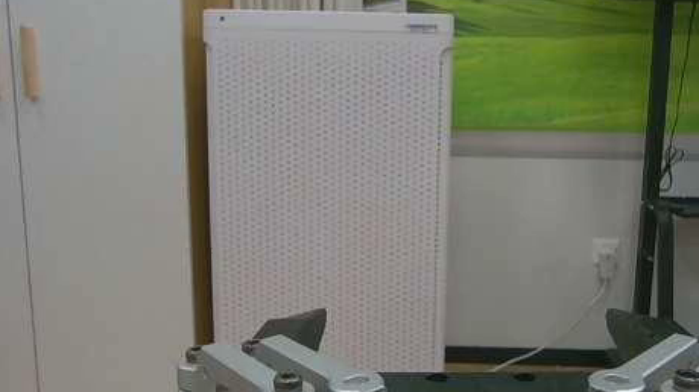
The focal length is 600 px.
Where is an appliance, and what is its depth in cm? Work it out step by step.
Location: (328, 189)
Endpoints: (210, 187), (447, 193)
Apparent size = sqrt((447 - 210)^2 + (193 - 187)^2) = 237 px
True size ≈ 54.8 cm
Depth = focal length * true size / apparent size = 600 * 54.8 / 237 = 138.7 cm
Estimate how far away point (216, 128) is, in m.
1.366
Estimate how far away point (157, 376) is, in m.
1.488
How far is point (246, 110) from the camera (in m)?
1.359
